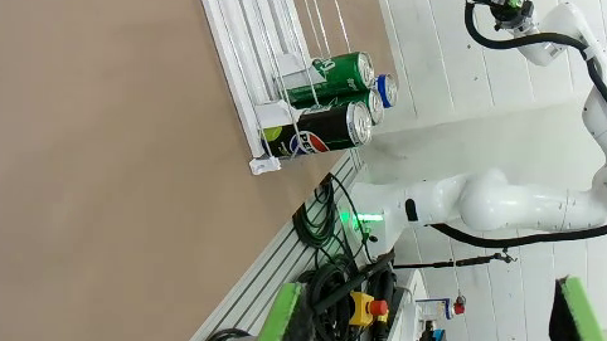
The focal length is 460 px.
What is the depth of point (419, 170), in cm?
224.7
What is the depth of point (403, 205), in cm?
109.0
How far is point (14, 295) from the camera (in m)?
0.26
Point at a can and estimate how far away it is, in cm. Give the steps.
Pixel: (330, 128)
Endpoints: (264, 140), (371, 121)
Span in pixels = sqrt((371 - 264)^2 + (140 - 121)^2) = 109 px
True span: about 13.7 cm
Depth = focal length * true span / span in pixels = 460 * 13.7 / 109 = 57.8 cm
